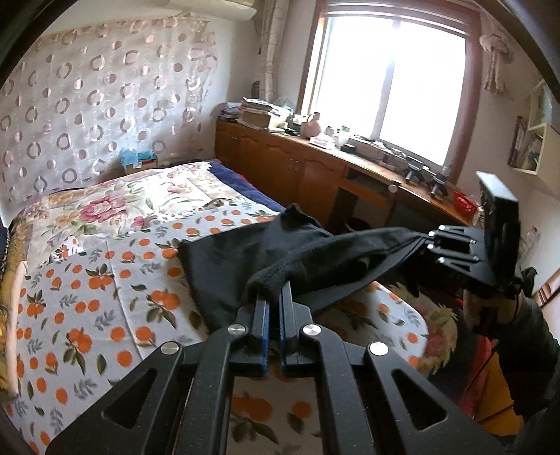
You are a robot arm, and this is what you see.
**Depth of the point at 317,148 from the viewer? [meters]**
about 1.36 meters

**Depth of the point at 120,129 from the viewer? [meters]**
about 1.32 meters

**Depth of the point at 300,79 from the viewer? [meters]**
about 1.60 meters

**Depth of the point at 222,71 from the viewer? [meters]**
about 1.65 meters

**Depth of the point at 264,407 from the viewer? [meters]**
about 0.16 meters

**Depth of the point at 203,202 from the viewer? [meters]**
about 0.98 meters

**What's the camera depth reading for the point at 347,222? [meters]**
about 1.60 meters

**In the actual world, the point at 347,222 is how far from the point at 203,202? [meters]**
about 1.09 meters

